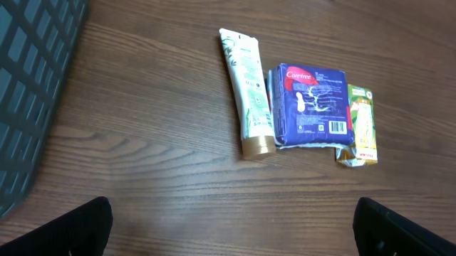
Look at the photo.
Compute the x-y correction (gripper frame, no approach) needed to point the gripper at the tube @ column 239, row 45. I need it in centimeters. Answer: To line the gripper up with the tube @ column 239, row 45 in its own frame, it should move 1.7 centimeters to the right and 3.0 centimeters up.
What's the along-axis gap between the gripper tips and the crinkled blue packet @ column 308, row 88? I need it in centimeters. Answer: Approx. 26.9 centimeters.
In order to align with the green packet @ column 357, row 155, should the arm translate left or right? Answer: right
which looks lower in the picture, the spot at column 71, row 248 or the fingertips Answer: The spot at column 71, row 248 is lower in the picture.
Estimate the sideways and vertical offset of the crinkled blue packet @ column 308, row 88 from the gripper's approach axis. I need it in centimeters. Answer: In the gripper frame, pointing the fingers straight at the crinkled blue packet @ column 308, row 88 calls for a shift of 11.9 centimeters to the right and 2.7 centimeters down.
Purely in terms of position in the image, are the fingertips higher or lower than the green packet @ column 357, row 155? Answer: In the image, the fingertips appear lower than the green packet @ column 357, row 155.
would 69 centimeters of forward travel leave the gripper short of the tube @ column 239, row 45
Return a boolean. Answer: false
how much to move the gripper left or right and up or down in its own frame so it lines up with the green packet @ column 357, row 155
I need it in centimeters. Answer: To line the gripper up with the green packet @ column 357, row 155 in its own frame, it should move 20.5 centimeters to the right and 12.8 centimeters down.
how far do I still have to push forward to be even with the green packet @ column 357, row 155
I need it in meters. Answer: That'd be 0.241 meters.
